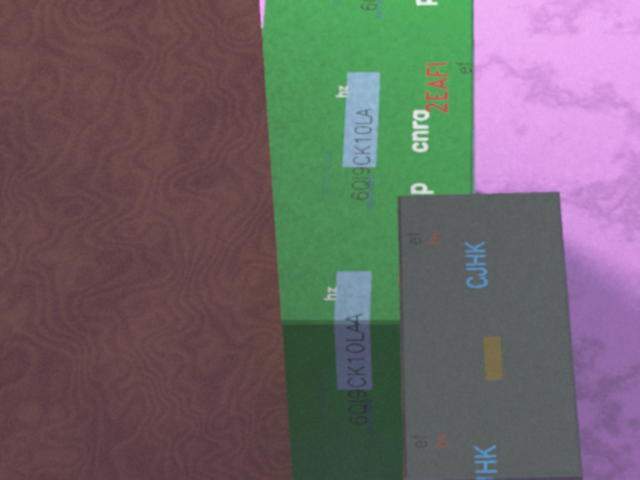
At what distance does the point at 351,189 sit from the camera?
831 mm

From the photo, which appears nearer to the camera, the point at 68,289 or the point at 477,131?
the point at 68,289

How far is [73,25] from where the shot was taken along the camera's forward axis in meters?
0.588

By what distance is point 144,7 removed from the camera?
0.591m

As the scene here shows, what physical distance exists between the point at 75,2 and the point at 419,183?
0.260 meters

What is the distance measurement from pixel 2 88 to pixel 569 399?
15.1 centimetres

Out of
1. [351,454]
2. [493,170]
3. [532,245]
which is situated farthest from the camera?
[493,170]

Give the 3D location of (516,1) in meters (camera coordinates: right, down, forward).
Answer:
(0.068, -0.083, 1.039)

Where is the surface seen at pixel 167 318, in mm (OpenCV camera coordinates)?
(-33, 17, 648)

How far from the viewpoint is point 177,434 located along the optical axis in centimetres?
67.3

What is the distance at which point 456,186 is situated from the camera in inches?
32.67

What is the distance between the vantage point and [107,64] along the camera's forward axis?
0.597 meters

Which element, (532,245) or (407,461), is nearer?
(407,461)

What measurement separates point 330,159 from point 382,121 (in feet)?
0.071

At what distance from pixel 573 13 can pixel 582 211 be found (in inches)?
4.01

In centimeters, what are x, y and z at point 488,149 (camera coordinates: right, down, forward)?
(5.5, -3.0, 98.3)

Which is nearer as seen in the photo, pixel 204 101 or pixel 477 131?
pixel 204 101

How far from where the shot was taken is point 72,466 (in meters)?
0.668

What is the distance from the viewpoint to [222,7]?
597 mm

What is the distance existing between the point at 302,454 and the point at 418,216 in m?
0.140

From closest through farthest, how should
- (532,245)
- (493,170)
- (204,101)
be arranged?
(204,101)
(532,245)
(493,170)

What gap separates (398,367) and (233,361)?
0.145 m

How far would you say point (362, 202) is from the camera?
0.827 m
